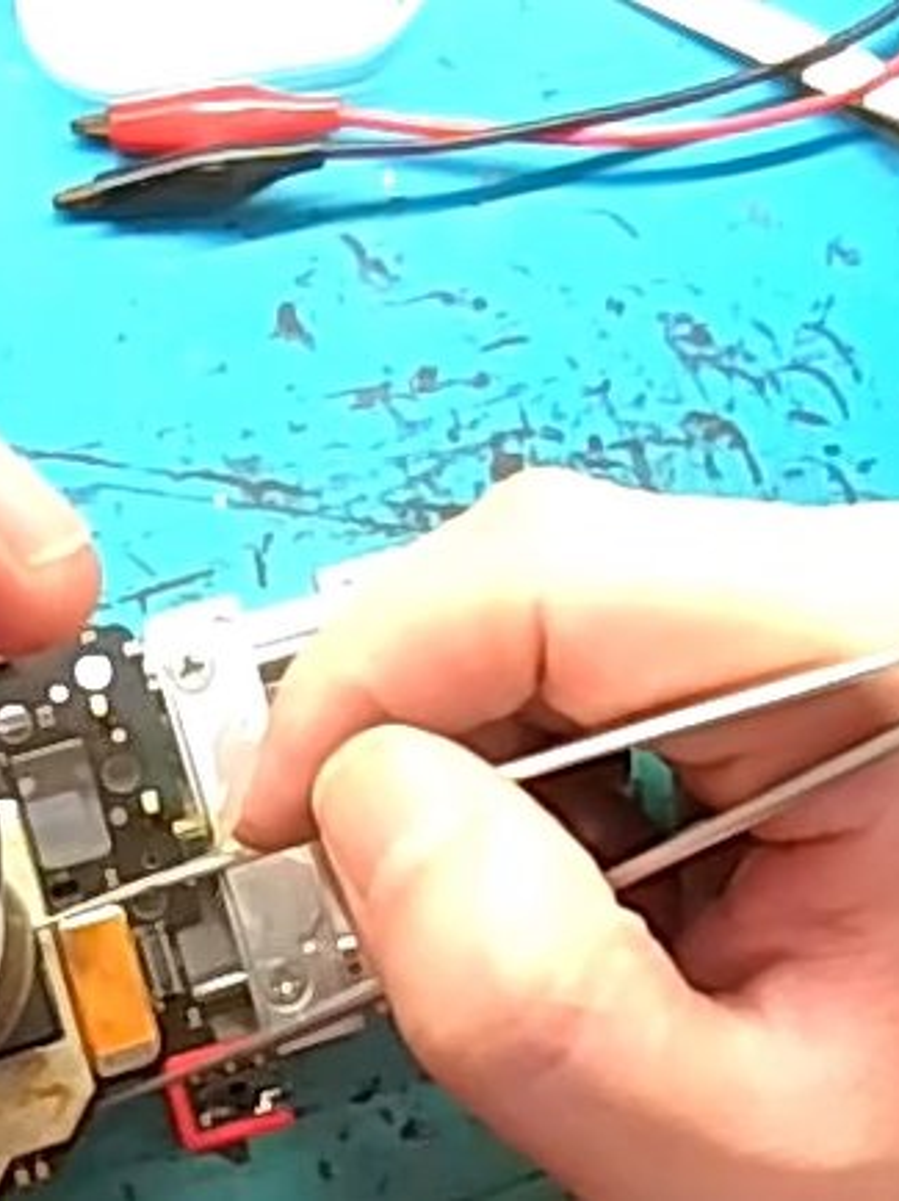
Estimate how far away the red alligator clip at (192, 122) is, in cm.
25.5
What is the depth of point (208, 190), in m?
0.249
